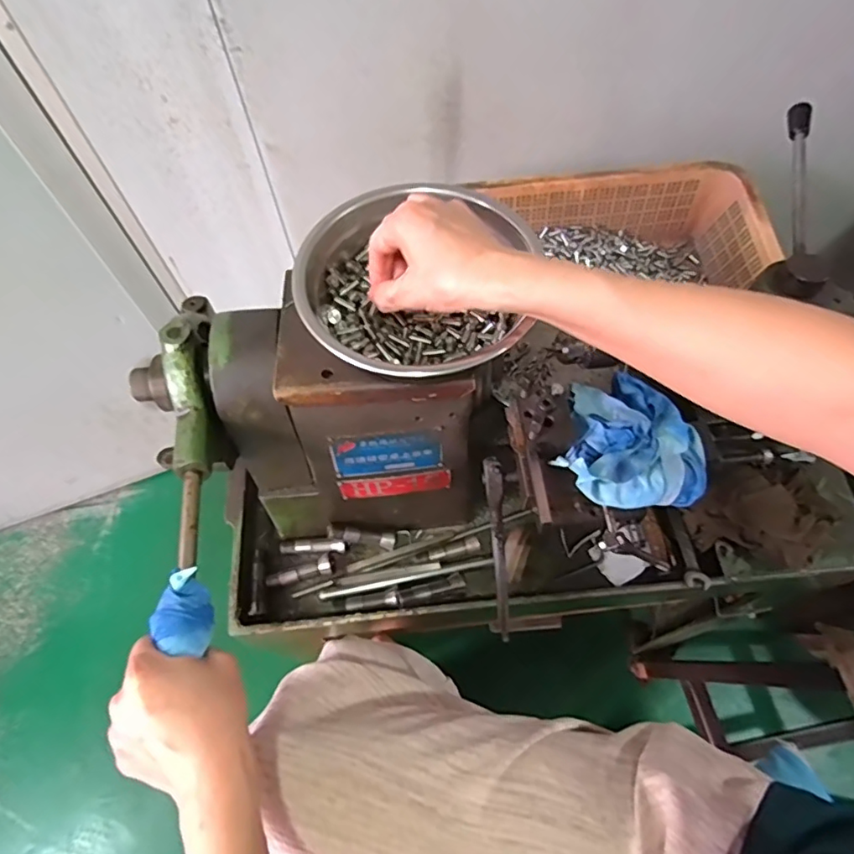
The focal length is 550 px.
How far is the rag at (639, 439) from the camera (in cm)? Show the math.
Opposite edges: (552, 461), (706, 461)
Real size ~ 12.2 cm
Size in pixels = 706 - 552 = 154 px
Distance from the camera = focal length * real size / size in pixels = 550 * 12.2 / 154 = 43.6 cm
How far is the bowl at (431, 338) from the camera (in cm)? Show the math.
Opposite edges: (297, 253), (542, 251)
Real size ~ 18.0 cm
Size in pixels = sqrt((542 - 297)**2 + (253 - 251)**2) = 245 px
Distance from the camera = focal length * real size / size in pixels = 550 * 18.0 / 245 = 40.4 cm
